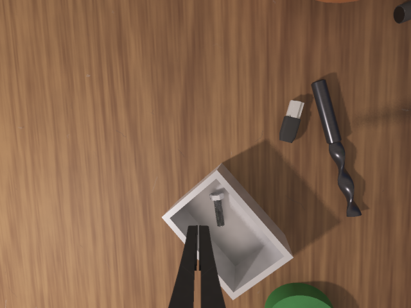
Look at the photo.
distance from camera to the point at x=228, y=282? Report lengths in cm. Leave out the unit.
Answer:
21
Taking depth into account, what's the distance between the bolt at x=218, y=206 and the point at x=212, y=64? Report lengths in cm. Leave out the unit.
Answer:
14
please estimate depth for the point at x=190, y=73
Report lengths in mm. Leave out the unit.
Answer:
239
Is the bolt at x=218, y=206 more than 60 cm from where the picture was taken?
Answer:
no
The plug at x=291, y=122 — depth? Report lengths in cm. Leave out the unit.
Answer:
22
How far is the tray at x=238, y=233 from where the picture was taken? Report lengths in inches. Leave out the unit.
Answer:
10
